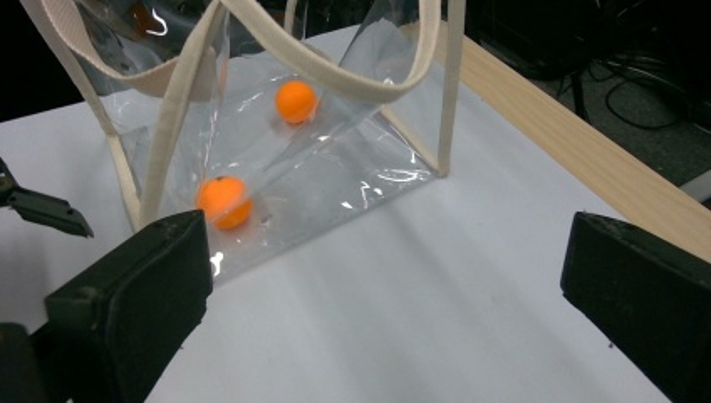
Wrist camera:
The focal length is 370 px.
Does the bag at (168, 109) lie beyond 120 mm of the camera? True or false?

True

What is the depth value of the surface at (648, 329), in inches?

3 in

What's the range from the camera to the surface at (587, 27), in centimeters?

136 cm

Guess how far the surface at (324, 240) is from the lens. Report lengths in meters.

0.29 m

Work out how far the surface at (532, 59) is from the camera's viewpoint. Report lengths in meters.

1.46 m

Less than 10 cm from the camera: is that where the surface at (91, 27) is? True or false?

False

